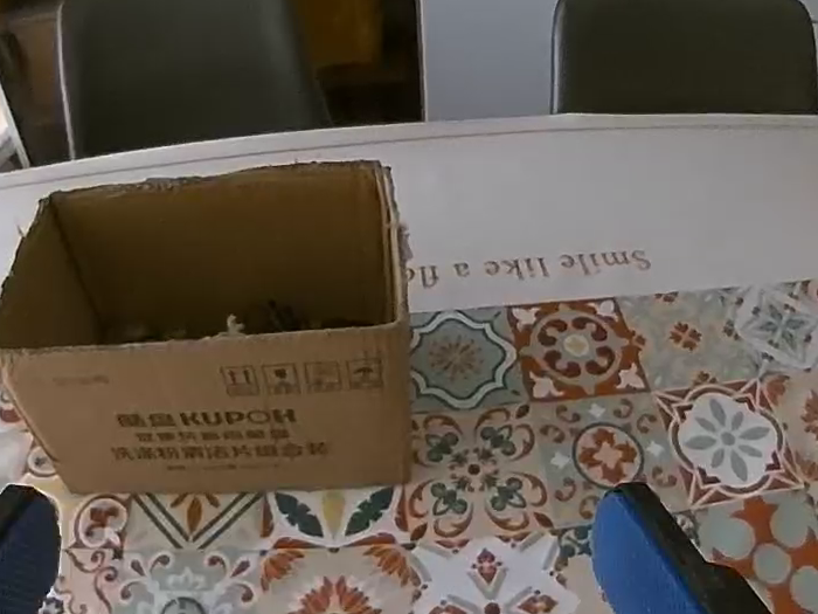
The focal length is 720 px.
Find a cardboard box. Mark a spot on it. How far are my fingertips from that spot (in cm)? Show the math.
Where the fingertips would meet: pixel (331, 494), depth ≈ 12.9 cm
Cardboard box: pixel (123, 285), depth ≈ 52.5 cm
Forward = object depth - fingertip depth = 52.5 - 12.9 = 39.6 cm
Right of the fingertips ≈ -15.2 cm
Down from the fingertips ≈ -4.4 cm
Total distance = √(forward² + right² + down²) = √(39.6² + (-15.2)² + (-4.4)²) = 42.6 cm
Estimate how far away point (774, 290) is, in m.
0.540
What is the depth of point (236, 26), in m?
1.026
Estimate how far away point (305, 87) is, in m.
1.060
